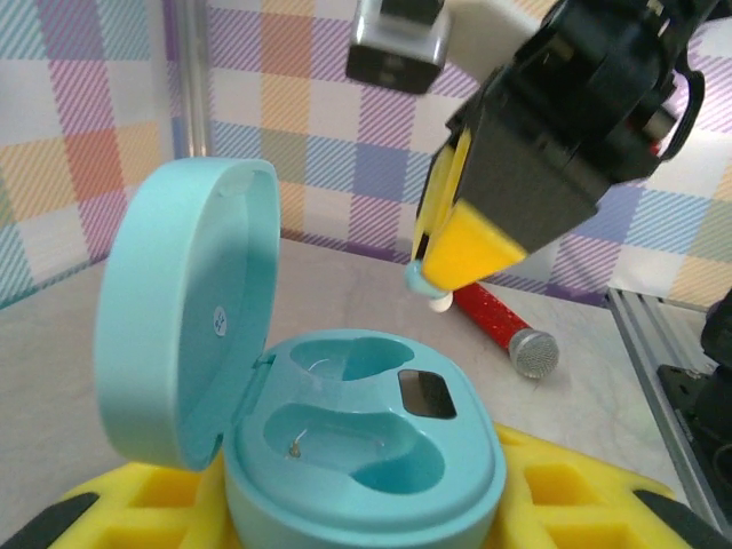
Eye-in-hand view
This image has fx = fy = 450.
Q1. Give me the depth of the spot at pixel (555, 277). Report lengths in centimetres.
A1. Roughly 73.7 cm.

Q2. How much is the distance from the spot at pixel (679, 311) to the spot at pixel (534, 364) in centimetres?
A2. Roughly 35.2 cm.

Q3. Find the real distance, not the image one, between the spot at pixel (281, 116) and the spot at pixel (85, 167). Report lengths in centimetres.
A3. Roughly 31.3 cm.

Q4. How far would I have to move to get from the spot at pixel (555, 277) to the spot at pixel (424, 444) in a straight line in centimetres?
A4. Roughly 74.4 cm.

